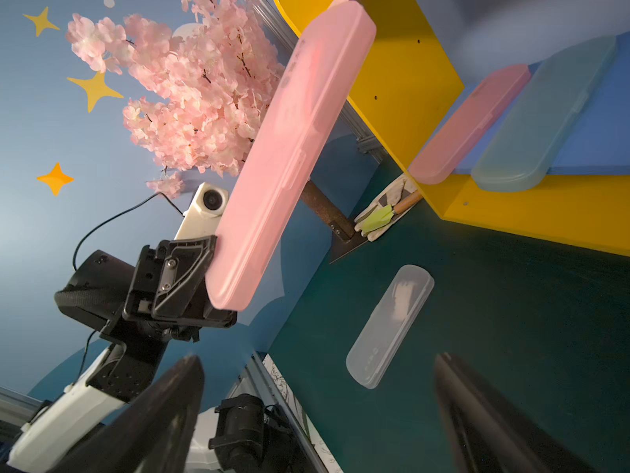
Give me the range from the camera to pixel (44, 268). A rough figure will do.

~57 centimetres

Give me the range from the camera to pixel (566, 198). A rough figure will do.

~39 centimetres

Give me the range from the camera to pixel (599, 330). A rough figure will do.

~30 centimetres

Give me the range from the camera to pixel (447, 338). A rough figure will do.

~41 centimetres

